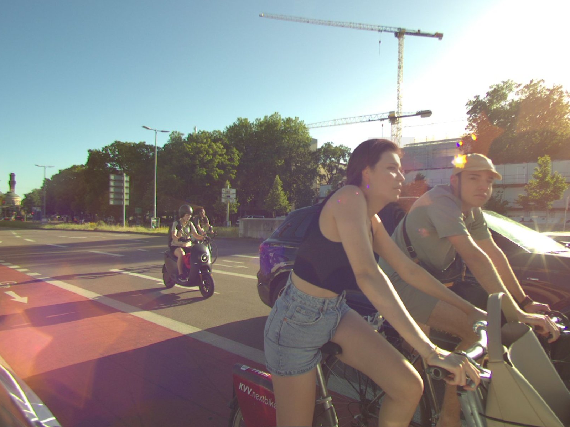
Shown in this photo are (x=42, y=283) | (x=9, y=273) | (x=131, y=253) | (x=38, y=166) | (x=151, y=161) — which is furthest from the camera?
(x=151, y=161)

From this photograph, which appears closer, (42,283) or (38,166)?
(42,283)

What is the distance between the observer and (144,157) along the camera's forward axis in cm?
7746

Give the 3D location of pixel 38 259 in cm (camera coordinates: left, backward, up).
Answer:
(848, -1265, -154)

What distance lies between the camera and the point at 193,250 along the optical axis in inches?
261

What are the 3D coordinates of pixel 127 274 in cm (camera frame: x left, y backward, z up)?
(397, -920, -149)

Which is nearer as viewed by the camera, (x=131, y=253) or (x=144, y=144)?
(x=131, y=253)

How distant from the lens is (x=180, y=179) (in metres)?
66.1

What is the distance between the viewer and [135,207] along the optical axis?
222ft

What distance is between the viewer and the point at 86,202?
263 ft

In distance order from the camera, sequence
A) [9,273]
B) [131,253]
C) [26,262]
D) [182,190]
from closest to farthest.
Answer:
1. [9,273]
2. [26,262]
3. [131,253]
4. [182,190]

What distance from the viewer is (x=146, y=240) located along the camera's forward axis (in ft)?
70.0

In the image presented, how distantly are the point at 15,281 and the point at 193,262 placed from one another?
5154 millimetres

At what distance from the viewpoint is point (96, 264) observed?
36.5ft

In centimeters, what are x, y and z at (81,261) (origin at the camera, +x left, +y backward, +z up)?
(658, -1181, -151)

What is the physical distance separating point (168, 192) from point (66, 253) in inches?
1966

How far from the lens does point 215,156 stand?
2610 inches

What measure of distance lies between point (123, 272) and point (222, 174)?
56.2 metres

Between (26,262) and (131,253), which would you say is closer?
(26,262)

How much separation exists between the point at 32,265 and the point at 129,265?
2.82 meters

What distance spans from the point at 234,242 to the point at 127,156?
2632 inches

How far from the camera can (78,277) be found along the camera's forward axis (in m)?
8.82

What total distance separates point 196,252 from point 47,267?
263 inches
